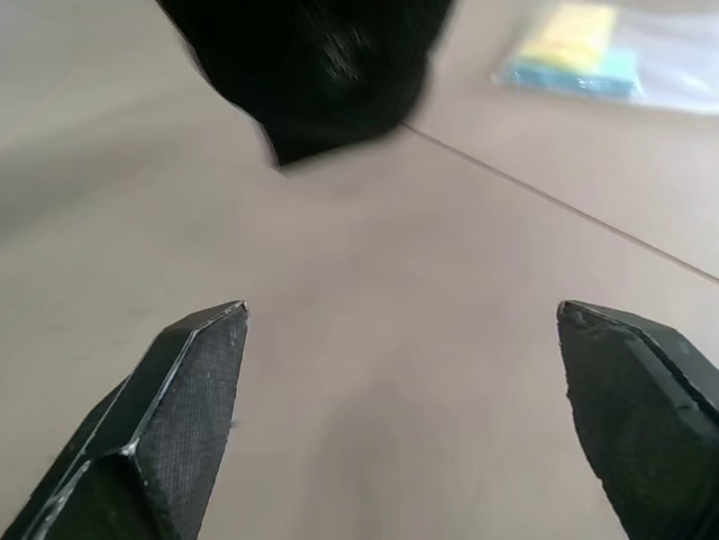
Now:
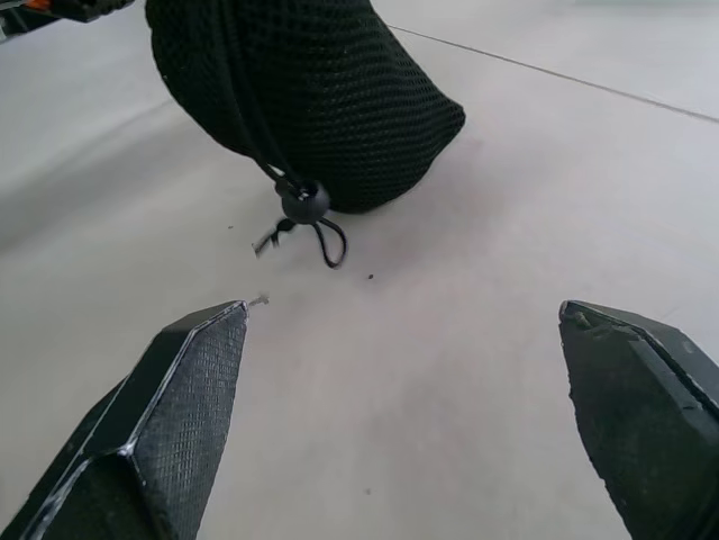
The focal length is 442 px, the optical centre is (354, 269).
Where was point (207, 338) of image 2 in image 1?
on the gripper
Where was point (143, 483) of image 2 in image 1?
on the gripper
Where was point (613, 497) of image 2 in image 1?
on the gripper
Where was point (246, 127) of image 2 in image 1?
moved
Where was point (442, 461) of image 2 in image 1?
out of view
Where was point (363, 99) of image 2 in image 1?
moved
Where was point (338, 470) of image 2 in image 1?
out of view
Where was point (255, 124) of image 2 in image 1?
moved
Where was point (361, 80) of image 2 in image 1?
moved
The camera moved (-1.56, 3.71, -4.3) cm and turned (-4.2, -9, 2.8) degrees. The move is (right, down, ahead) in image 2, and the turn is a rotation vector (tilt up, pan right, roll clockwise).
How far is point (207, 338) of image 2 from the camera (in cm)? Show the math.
Match in image 1: it moves with the camera, so can't triangulate
Estimated depth ≈ 8.0 cm
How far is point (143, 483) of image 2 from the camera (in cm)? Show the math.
Match in image 1: it moves with the camera, so can't triangulate
Estimated depth ≈ 5.7 cm
